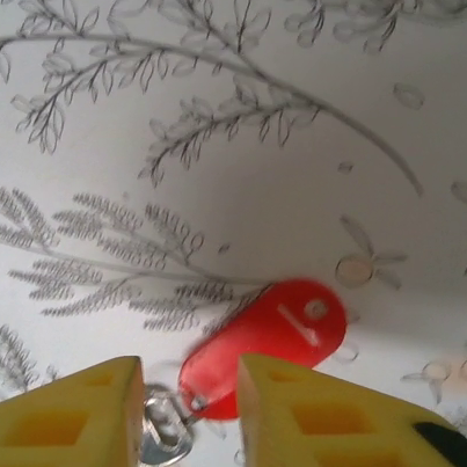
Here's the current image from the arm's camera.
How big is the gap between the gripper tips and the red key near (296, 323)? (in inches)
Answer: 1.3 inches
